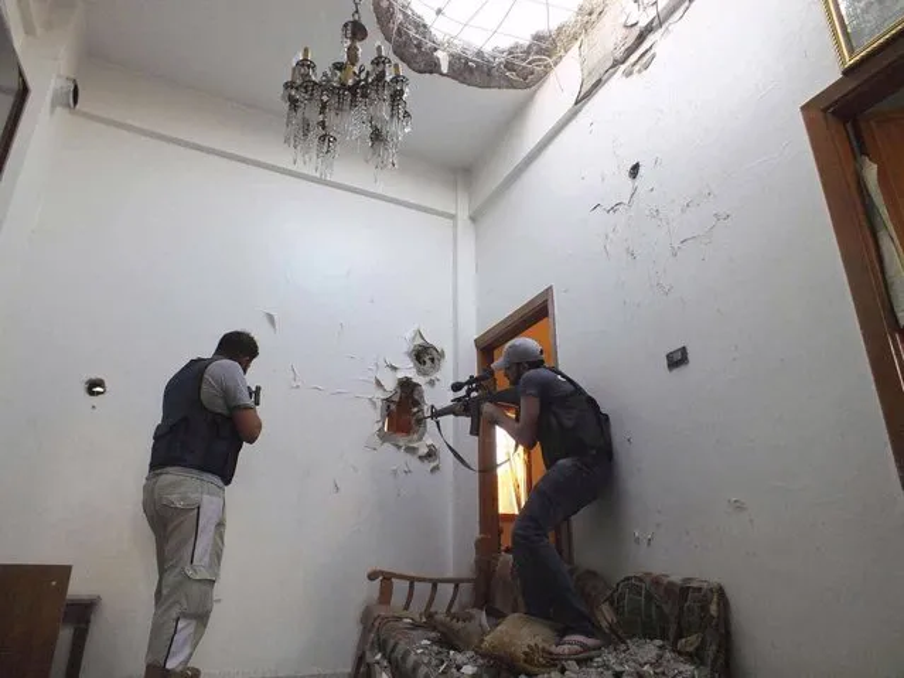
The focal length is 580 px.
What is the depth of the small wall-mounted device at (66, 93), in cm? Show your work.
Edge pixels: (67, 76), (67, 108)
True span: about 17.7 cm
Span in pixels = 108 - 76 = 32 px
Distance = focal length * true span / span in pixels = 580 * 17.7 / 32 = 320.8 cm
